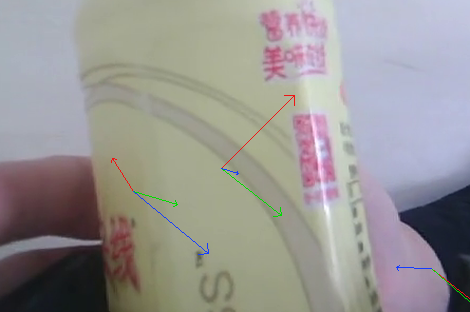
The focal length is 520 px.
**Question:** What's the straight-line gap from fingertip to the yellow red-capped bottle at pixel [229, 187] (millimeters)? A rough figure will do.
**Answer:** Distance is 43 millimeters.

